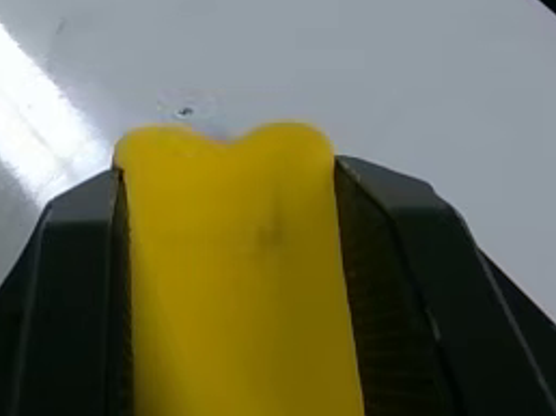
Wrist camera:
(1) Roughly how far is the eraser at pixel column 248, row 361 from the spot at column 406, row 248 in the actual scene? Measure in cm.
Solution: 2.4
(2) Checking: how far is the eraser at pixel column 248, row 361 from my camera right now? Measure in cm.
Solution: 9.3
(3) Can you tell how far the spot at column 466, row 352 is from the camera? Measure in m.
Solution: 0.070
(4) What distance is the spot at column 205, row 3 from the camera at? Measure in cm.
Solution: 12.5
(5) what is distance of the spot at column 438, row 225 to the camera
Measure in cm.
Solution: 8.2
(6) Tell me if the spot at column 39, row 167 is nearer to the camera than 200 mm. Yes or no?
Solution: Yes.
